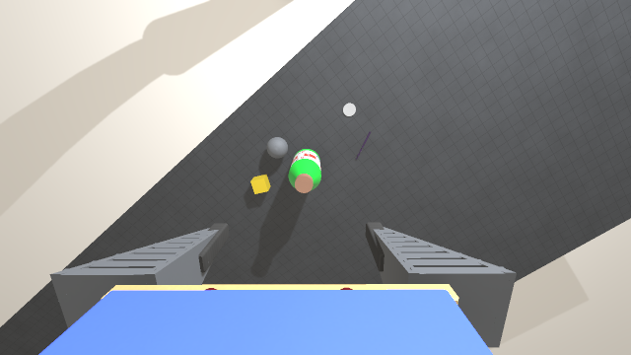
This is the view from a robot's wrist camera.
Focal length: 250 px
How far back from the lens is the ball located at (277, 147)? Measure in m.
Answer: 0.486
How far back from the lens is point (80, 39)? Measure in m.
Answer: 1.036
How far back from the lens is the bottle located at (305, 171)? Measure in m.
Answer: 0.422
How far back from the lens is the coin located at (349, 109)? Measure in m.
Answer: 0.503
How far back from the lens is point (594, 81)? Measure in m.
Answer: 0.488
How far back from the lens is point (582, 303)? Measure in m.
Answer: 1.484
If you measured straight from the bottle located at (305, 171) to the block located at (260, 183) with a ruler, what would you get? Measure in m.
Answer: 0.143
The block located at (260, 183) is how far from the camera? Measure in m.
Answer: 0.524
